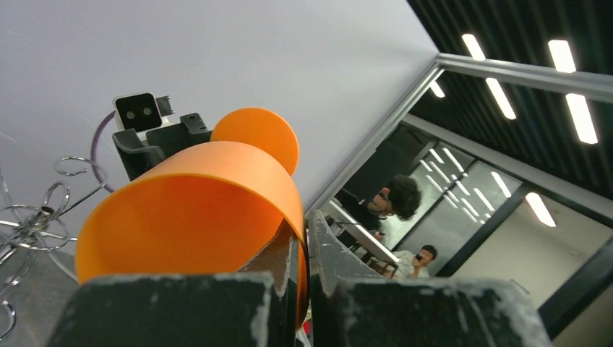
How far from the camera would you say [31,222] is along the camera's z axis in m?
0.273

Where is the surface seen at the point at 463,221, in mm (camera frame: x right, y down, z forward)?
(2088, 646, 4268)

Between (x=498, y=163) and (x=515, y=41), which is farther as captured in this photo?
(x=498, y=163)

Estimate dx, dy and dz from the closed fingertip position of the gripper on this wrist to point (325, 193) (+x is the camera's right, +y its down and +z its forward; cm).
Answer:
(4.2, 3.5, 74.3)

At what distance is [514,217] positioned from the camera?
388.3cm

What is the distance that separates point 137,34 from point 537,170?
4604 millimetres

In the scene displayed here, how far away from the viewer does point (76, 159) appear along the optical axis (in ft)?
2.094

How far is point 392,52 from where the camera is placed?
31.21 inches

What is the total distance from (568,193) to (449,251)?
1.515 meters

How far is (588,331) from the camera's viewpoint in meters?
2.892

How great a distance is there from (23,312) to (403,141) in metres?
5.525

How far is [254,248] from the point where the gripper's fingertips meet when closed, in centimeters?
4.0

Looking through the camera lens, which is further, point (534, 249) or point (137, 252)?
point (534, 249)

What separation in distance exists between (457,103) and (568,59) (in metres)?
2.045

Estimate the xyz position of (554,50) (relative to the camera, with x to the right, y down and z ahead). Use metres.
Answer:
(1.572, -0.803, 1.998)

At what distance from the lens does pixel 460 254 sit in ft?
13.358

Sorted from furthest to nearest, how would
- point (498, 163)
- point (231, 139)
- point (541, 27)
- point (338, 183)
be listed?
1. point (498, 163)
2. point (541, 27)
3. point (338, 183)
4. point (231, 139)

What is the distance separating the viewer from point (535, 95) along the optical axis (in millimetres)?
2827

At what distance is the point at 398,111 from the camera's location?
0.849 meters

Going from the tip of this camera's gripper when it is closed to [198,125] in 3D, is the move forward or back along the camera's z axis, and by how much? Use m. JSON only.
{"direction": "forward", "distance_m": 0.186}

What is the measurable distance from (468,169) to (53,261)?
492.3cm

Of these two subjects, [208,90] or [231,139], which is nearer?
[231,139]

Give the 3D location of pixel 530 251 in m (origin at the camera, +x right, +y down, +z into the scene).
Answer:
(2.534, 0.897, 3.585)

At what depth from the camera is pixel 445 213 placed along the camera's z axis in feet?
14.761

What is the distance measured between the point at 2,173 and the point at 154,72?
351 millimetres

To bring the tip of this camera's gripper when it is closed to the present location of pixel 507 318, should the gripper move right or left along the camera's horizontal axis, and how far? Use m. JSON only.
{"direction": "right", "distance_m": 0.021}

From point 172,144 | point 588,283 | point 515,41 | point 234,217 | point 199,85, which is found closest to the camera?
point 234,217
